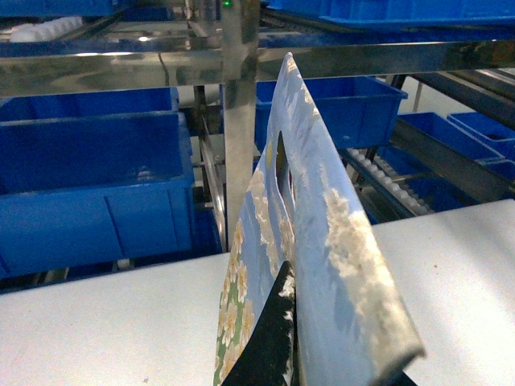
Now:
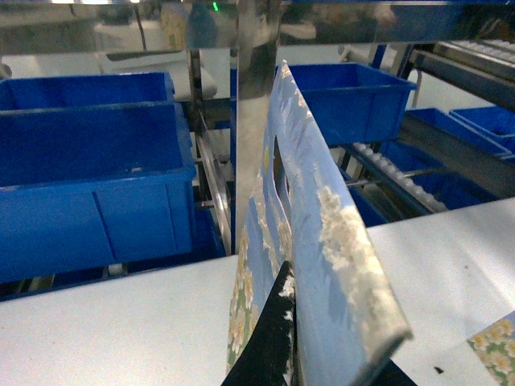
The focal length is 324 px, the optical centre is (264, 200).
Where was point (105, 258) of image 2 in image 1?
[114, 254]
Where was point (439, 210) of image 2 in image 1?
[421, 213]
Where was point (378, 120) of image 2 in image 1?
[371, 126]
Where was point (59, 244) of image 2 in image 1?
[74, 242]
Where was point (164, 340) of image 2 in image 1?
[164, 325]
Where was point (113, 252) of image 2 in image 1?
[121, 249]
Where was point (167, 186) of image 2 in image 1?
[169, 191]
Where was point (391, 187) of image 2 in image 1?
[380, 191]
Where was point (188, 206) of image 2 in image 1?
[188, 209]
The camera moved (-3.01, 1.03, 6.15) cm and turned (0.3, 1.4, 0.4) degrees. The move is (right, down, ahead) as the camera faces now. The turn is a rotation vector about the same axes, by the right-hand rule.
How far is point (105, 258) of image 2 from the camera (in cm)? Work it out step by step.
Match in image 1: (114, 254)
Lens distortion: small
Corrected for the turn = (114, 254) rotated by (-0.3, -1.4, -0.4) degrees = (105, 257)
Parallax in y = 257 - 258 = -1 px, too small to triangulate
Estimated depth ≈ 50.7 cm
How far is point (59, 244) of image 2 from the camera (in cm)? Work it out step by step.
Match in image 1: (74, 242)
Lens distortion: small
Corrected for the turn = (74, 242) rotated by (-0.3, -1.4, -0.4) degrees = (63, 246)
Parallax in x = 63 - 59 = 4 px, too small to triangulate
Estimated depth ≈ 47.2 cm
